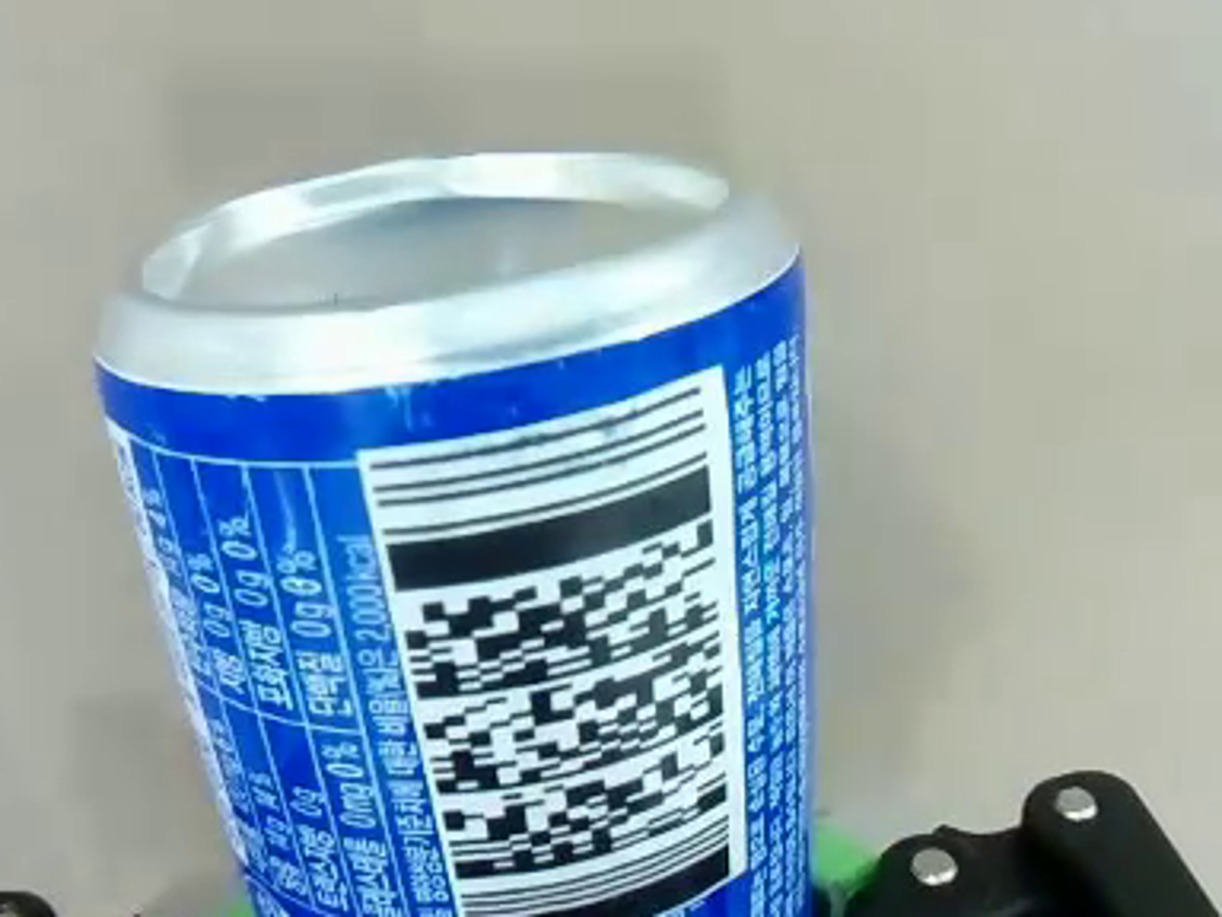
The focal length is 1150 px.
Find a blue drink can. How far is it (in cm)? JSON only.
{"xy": [456, 421], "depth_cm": 7.6}
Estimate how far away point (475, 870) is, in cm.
8.6
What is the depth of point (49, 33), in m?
0.152
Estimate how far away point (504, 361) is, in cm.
7.5
